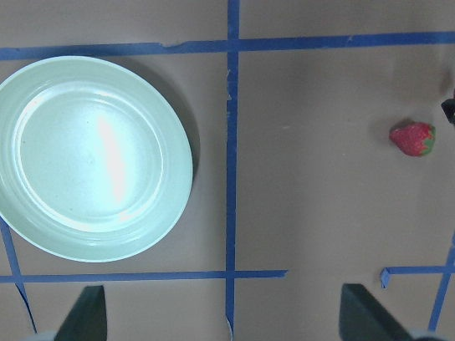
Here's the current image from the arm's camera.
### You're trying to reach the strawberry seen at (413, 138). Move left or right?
For the strawberry seen at (413, 138), it's right.

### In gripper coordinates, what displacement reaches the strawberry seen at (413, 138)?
It's 17.5 cm to the right, 5.3 cm up and 20.0 cm forward in the gripper's frame.

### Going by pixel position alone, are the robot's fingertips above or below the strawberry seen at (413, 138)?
The robot's fingertips appear below the strawberry seen at (413, 138) in the camera image.

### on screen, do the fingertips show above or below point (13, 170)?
The fingertips appear below point (13, 170) in the picture.

